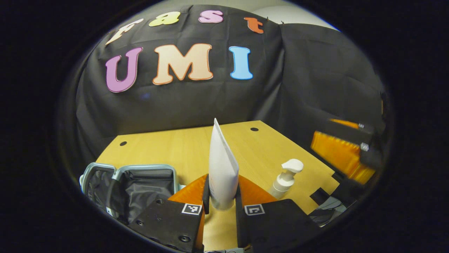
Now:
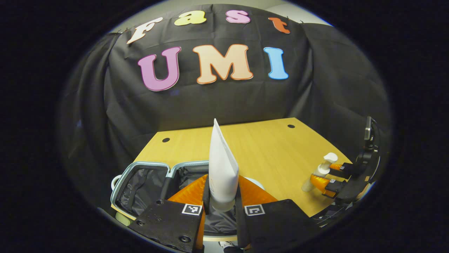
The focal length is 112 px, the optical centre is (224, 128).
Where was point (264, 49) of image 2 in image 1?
[229, 48]
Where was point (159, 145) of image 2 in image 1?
[116, 148]
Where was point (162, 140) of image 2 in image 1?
[120, 144]
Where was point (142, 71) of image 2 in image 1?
[107, 72]
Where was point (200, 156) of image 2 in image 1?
[150, 160]
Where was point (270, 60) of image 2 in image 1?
[234, 60]
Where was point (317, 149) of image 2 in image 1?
[283, 153]
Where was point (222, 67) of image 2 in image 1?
[180, 67]
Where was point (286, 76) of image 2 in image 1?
[250, 76]
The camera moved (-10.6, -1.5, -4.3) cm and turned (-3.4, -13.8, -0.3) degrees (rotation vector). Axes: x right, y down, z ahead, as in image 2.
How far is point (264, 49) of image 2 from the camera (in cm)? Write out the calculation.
In image 1: (229, 48)
Lens distortion: too large to triangulate
Estimated depth ≈ 52.8 cm
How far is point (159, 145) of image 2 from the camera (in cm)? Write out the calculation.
In image 1: (116, 148)
Lens distortion: too large to triangulate
Estimated depth ≈ 60.5 cm
